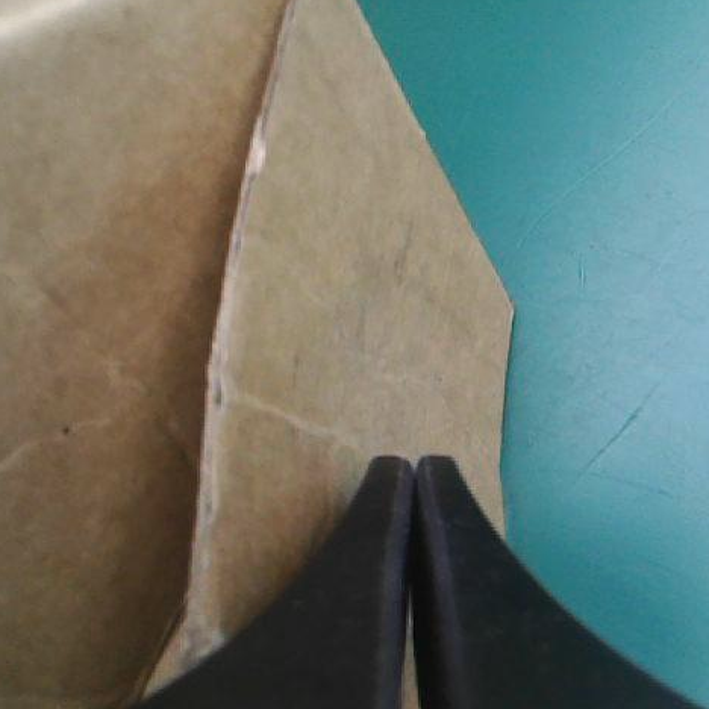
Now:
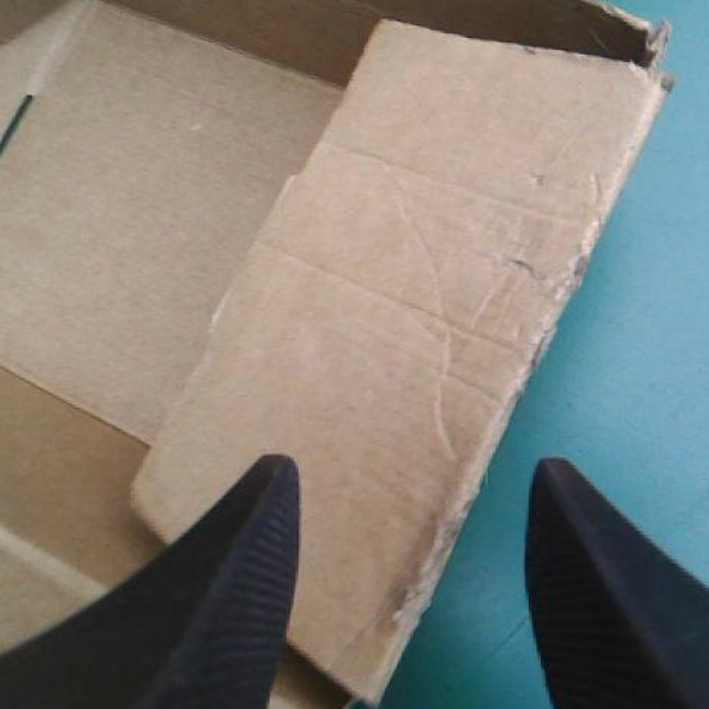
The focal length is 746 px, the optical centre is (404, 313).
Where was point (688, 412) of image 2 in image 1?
out of view
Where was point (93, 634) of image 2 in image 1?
on the gripper
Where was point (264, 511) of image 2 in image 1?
on the gripper
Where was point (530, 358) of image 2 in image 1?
moved
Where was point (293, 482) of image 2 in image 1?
on the gripper
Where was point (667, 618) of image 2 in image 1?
on the gripper
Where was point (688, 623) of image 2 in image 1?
on the gripper
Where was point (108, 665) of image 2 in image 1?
on the gripper
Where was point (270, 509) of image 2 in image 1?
on the gripper
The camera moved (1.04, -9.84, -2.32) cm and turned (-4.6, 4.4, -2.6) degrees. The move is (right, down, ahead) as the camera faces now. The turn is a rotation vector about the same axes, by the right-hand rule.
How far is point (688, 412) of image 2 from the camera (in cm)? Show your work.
Match in image 1: out of view, so can't triangulate
Estimated depth ≈ 28.8 cm
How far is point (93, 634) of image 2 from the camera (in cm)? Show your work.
Match in image 1: it moves with the camera, so can't triangulate
Estimated depth ≈ 7.0 cm
